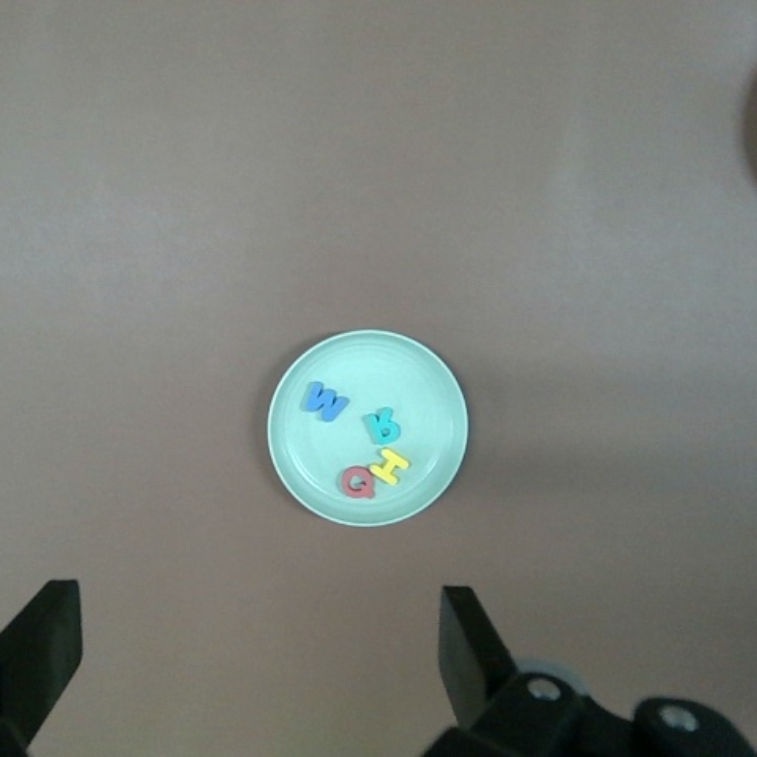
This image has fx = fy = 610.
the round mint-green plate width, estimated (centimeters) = 19.8
